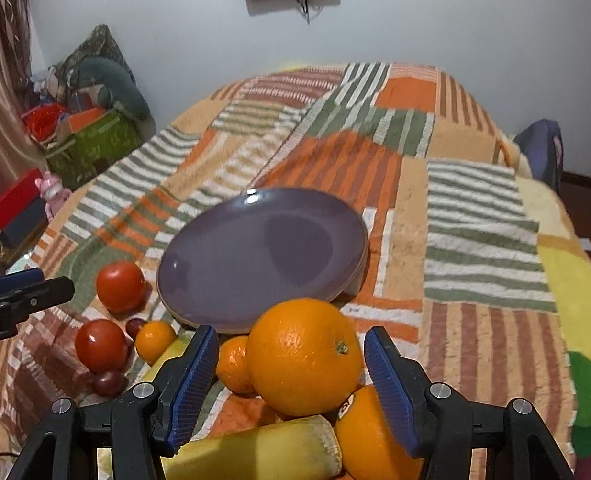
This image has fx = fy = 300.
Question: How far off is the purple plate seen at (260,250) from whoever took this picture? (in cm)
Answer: 27.2 centimetres

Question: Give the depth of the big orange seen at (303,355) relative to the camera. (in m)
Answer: 0.130 metres

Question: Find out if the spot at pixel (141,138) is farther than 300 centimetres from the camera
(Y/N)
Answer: N

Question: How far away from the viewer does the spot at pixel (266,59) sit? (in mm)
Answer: 1192 millimetres

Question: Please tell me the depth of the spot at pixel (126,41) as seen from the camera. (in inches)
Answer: 45.0 inches

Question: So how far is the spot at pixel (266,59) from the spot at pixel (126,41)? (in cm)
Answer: 81.6 centimetres

